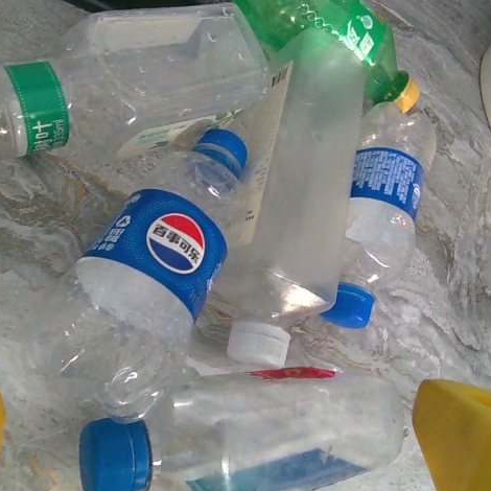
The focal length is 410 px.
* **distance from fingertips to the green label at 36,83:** 0.142 metres
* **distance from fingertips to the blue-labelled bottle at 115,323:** 0.066 metres
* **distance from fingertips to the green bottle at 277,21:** 0.261 metres
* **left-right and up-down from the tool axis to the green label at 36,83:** left by 0.069 metres, up by 0.062 metres
